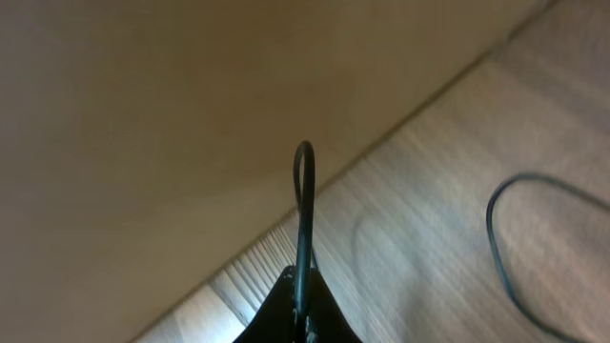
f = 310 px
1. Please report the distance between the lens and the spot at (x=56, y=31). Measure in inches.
4.0 inches
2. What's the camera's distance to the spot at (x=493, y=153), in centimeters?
22.8 centimeters
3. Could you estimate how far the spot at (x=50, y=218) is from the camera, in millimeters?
154 millimeters
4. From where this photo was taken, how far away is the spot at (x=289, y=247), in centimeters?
27.9 centimeters
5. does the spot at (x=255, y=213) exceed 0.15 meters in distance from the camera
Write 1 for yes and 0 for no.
1
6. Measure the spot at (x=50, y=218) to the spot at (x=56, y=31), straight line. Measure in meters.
0.100 meters
